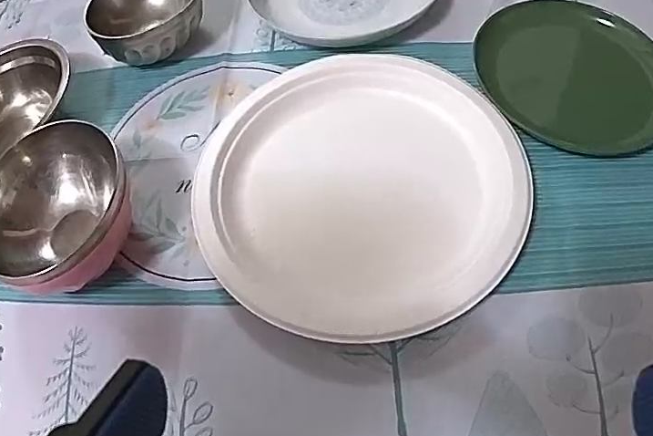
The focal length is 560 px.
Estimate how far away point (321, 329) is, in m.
0.313
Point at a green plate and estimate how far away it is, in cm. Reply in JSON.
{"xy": [577, 77], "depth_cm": 44.0}
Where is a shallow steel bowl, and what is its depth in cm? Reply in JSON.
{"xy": [1, 106], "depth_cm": 41.2}
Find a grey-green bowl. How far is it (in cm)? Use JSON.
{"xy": [143, 9], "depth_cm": 45.0}
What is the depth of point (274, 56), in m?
0.459
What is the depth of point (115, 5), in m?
0.439
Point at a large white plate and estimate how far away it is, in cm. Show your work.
Position in the image: (360, 193)
Endpoints: (190, 199), (534, 199)
Size in pixels = 534 - 190 = 344 px
Real size ≈ 23.4 cm
Distance = focal length * real size / size in pixels = 560 * 23.4 / 344 = 38.1 cm
